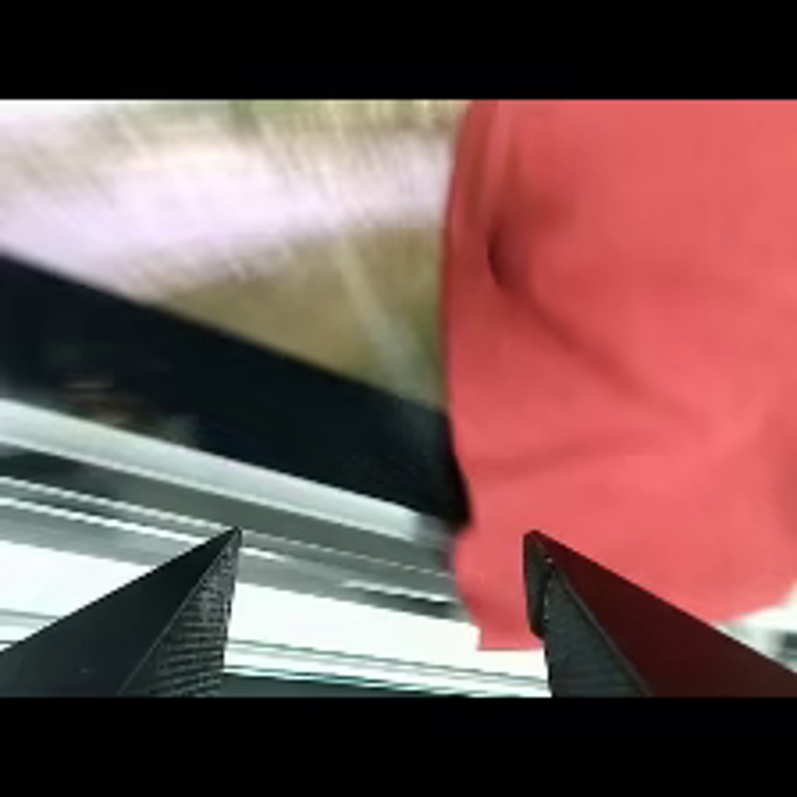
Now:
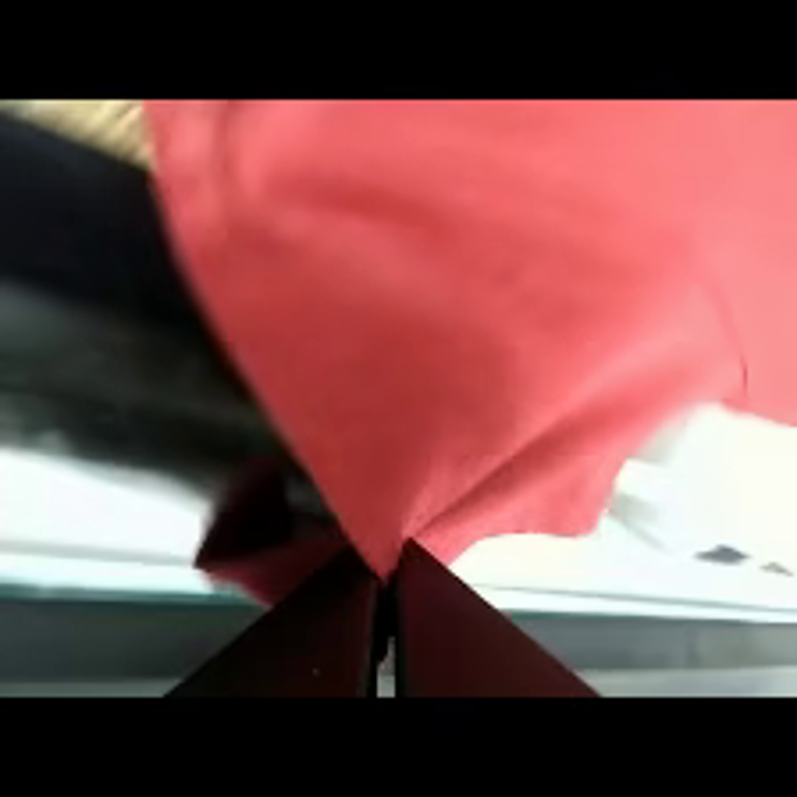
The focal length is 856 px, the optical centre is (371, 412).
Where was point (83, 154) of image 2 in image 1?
[252, 350]
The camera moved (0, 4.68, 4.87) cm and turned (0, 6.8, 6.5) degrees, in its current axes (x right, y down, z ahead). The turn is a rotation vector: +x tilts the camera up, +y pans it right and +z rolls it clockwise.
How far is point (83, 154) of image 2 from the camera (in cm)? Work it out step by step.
Same point in image 1: (252, 350)
Lens distortion: small
Without the rotation = (252, 350) rotated by (0, -6.8, -6.5) degrees = (140, 369)
Disparity in y = 369 - 154 = 215 px
Pixels from centre = 369 - 412 = -43 px
Depth = (focal length * move down - pixels from centre * move ahead) / disparity = (856 * 4.68 - (-43) * 4.87) / 215 = (4006.08 - (-209.41)) / 215 = 4215.49 / 215 = 19.6 cm
